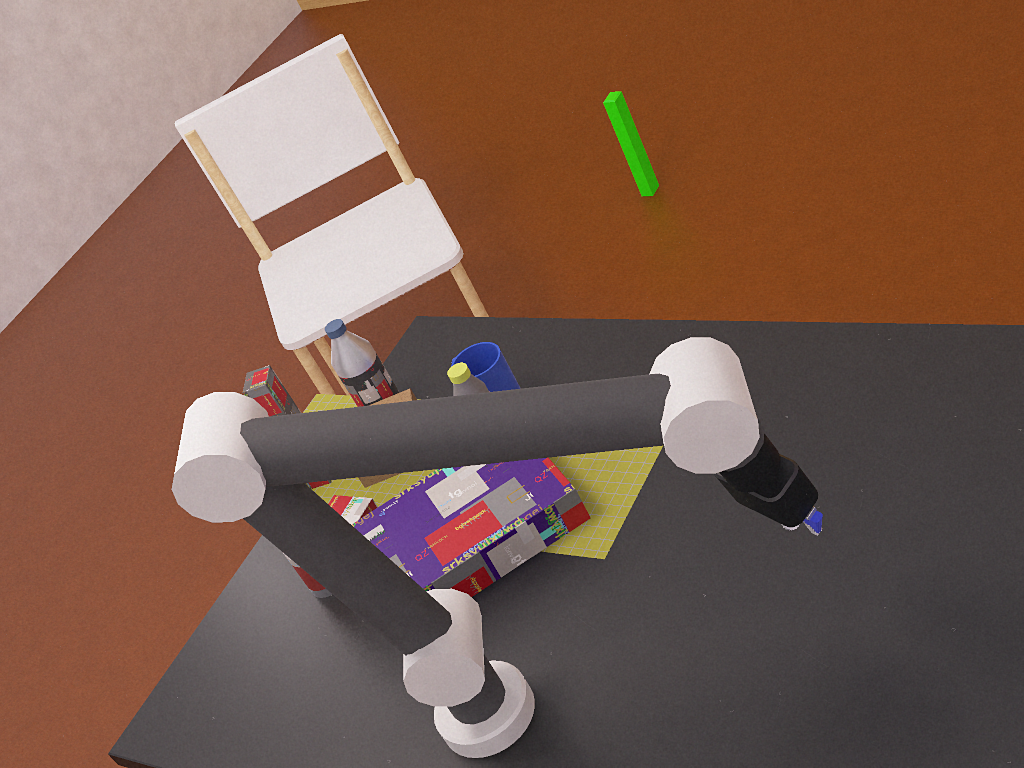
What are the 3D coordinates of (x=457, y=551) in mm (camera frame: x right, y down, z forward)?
(-71, 217, 1886)

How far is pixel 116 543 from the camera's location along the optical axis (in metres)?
3.625

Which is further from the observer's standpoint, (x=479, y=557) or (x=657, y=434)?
(x=479, y=557)

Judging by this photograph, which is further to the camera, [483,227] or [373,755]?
[483,227]

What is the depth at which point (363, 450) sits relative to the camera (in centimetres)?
141.0

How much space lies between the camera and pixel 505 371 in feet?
6.906

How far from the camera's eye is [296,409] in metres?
2.157

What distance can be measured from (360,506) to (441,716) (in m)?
0.442

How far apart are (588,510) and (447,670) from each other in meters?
0.397

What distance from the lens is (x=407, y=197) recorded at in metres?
3.373

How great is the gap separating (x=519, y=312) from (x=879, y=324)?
5.806 ft

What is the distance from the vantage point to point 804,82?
396.1 centimetres

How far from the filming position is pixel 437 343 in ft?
7.760

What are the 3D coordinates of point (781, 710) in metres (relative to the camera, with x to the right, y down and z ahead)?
(0.293, 0.355, 1.583)

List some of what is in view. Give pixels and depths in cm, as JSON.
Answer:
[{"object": "box", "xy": [474, 522], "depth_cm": 191.4}]

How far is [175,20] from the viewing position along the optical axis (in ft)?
17.450

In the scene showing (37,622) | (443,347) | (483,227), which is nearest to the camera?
(443,347)

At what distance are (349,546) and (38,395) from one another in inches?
121.34
